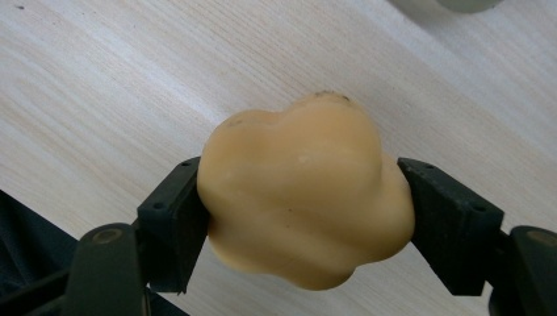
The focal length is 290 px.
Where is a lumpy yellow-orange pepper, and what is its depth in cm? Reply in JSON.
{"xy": [304, 190], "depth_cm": 6.9}
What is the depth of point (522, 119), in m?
0.132
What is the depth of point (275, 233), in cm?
7.6
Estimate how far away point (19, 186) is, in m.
0.168
